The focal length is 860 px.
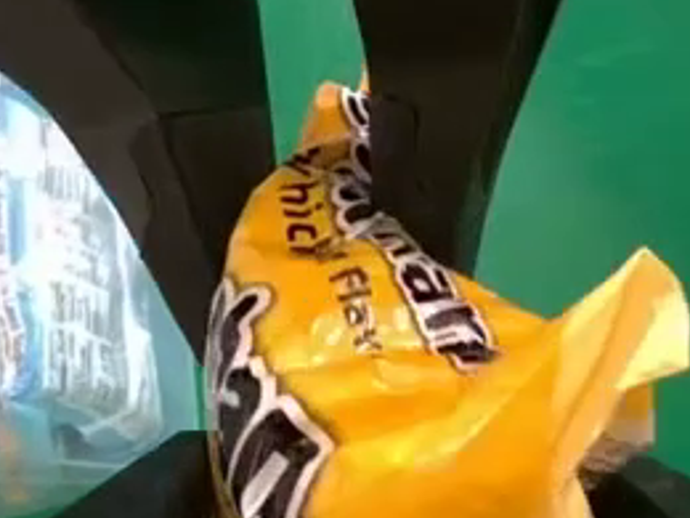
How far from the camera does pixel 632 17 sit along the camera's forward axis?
0.34 meters

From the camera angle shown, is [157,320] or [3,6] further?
[157,320]

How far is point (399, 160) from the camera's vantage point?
0.343 feet

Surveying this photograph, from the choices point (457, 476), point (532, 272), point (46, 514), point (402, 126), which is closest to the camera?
point (457, 476)

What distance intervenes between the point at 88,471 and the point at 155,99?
11.31 inches

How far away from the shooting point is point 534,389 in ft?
0.26

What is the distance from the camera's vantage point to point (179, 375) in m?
0.38

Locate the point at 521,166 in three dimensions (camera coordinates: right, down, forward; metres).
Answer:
(0.068, -0.035, 0.339)

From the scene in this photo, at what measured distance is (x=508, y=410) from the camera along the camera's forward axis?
3.11 inches

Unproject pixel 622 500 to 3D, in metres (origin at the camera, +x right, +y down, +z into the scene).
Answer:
(0.029, 0.025, 0.089)

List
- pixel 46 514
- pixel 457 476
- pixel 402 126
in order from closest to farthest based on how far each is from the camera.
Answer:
pixel 457 476, pixel 402 126, pixel 46 514

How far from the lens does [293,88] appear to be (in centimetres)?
41.2

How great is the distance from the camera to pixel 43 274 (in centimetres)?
30.9

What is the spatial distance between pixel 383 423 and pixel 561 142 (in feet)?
0.89

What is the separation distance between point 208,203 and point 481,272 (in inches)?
8.81

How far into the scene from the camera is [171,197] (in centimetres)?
11.5

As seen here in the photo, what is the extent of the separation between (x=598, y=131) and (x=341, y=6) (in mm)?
146

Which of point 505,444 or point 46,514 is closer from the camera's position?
point 505,444

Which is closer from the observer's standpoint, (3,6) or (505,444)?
(505,444)

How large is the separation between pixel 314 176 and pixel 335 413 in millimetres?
38

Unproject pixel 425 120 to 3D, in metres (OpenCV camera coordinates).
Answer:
(0.009, -0.016, 0.102)

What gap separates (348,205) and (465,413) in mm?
35

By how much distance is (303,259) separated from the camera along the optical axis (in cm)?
10.0
